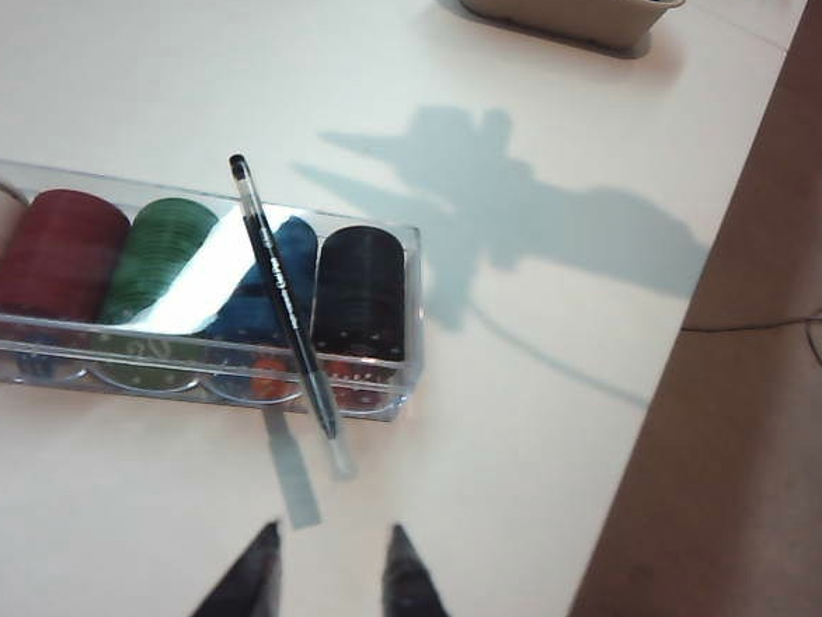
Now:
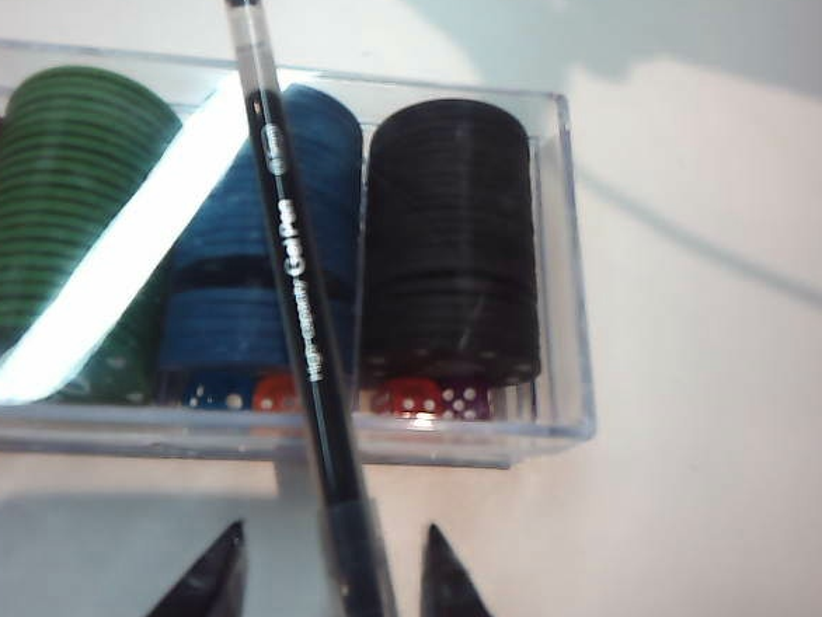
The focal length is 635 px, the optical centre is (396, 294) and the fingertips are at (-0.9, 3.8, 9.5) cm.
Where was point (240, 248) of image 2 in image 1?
[258, 279]
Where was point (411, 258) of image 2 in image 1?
[340, 292]
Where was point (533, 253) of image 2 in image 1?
[401, 296]
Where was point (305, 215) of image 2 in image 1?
[283, 265]
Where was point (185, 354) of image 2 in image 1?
[232, 323]
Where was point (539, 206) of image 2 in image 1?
[407, 277]
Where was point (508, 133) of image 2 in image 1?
[390, 242]
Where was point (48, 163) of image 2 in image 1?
[168, 238]
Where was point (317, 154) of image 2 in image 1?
[295, 244]
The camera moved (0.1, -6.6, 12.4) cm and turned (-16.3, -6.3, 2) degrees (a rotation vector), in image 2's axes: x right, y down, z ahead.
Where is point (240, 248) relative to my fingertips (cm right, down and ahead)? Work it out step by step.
In image 1: (258, 279)
Lens distortion: small
With the camera's turn undone = (258, 279) rotated by (16.3, 6.3, -2) degrees = (322, 98)
Disparity in y = 98 - 248 = -150 px
Pixels from centre = 98 - 294 = -196 px
Depth = (focal length * move down - pixels from centre * move ahead) / disparity = (635 * (-6.6) - (-196) * 12.4) / (-150) = (-4191 - (-2430.4)) / (-150) = -1760.6 / (-150) = 11.7 cm
Right of the camera = (x - centre x) * depth / focal length = (240 - 396) * 11.7 / 635 = -2.9 cm
Down from the camera = (y - centre y) * depth / focal length = (248 - 294) * 11.7 / 635 = -0.8 cm
From the fingertips = (right, down, depth) - fingertips = (-2.9, -0.8, 11.7) - (-0.9, 3.8, 9.5) = (-2.0, -4.6, 2.2) cm
If I closed now, would that point be between the fingertips? no
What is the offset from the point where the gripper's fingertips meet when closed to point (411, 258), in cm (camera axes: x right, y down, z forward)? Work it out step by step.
In image 1: (340, 292)
Lens distortion: small
With the camera's turn undone = (340, 292) rotated by (16.3, 6.3, -2) degrees = (406, 107)
Disparity in y = 107 - 258 = -151 px
Pixels from centre = 107 - 294 = -187 px
Depth = (focal length * move down - pixels from centre * move ahead) / disparity = (635 * (-6.6) - (-187) * 12.4) / (-151) = (-4191 - (-2318.8)) / (-151) = -1872.2 / (-151) = 12.4 cm
Right of the camera = (x - centre x) * depth / focal length = (411 - 396) * 12.4 / 635 = 0.3 cm
Down from the camera = (y - centre y) * depth / focal length = (258 - 294) * 12.4 / 635 = -0.7 cm
From the fingertips = (right, down, depth) - fingertips = (0.3, -0.7, 12.4) - (-0.9, 3.8, 9.5) = (1.2, -4.5, 2.9) cm
If I closed now, would that point be between the fingertips? no
